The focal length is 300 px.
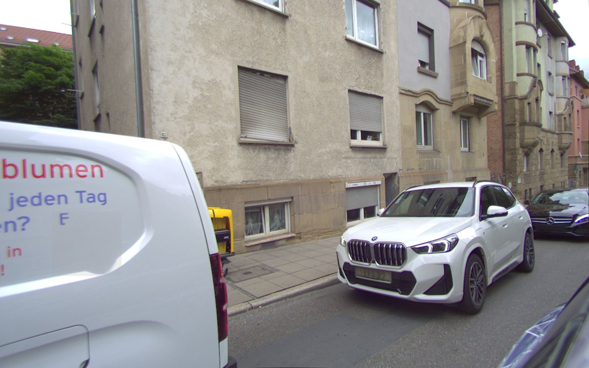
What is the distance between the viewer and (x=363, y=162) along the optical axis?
970 cm

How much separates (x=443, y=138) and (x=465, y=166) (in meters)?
2.54

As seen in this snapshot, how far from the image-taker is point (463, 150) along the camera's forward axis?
48.6 feet

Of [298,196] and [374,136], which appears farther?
[374,136]

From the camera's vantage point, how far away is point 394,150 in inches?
425

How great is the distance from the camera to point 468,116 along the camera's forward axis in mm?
15532

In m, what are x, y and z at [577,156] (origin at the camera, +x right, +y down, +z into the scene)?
(32.19, -2.61, 34.16)

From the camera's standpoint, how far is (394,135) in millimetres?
10842

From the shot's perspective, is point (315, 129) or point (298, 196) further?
point (315, 129)

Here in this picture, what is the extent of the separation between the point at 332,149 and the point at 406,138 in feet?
13.6

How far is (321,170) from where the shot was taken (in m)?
8.53

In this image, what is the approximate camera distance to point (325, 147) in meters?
8.65

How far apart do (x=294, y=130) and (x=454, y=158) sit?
944cm

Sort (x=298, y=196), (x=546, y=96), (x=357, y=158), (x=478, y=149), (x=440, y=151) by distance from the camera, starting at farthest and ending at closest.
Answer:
1. (x=546, y=96)
2. (x=478, y=149)
3. (x=440, y=151)
4. (x=357, y=158)
5. (x=298, y=196)

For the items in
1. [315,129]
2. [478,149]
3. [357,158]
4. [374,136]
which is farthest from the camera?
[478,149]

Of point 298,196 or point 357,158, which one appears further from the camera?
point 357,158

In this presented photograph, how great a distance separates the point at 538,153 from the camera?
74.5 ft

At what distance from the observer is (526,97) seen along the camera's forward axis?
65.5 feet

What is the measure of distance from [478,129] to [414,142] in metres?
6.46

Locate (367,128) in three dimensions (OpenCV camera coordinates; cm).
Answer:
(254, -165, 1005)

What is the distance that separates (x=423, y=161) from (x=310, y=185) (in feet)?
20.8

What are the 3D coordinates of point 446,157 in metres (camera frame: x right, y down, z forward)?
(6.83, -0.99, 13.37)

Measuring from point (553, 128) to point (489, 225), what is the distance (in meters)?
29.3
